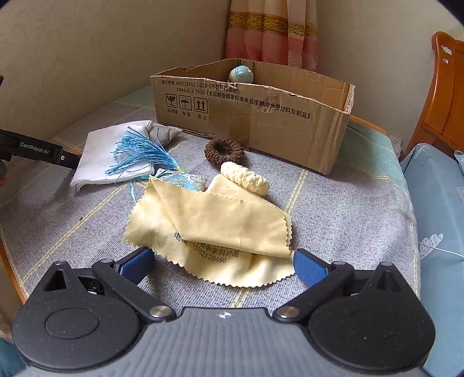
### So how far away from us is the round pale blue toy in this picture, in millimeters? Answer in JSON.
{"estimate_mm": 370}

### What gripper opening do I need for the cream scrunchie, in millimeters? Answer in JSON.
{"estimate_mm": 14}

### What's the end-to-end length of the cream scrunchie, in millimeters? Answer in JSON.
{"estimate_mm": 47}

### need distance the blue tassel at (141, 149) to the cream scrunchie at (235, 173)
(Unit: millimeters) Answer in JSON.
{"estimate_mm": 112}

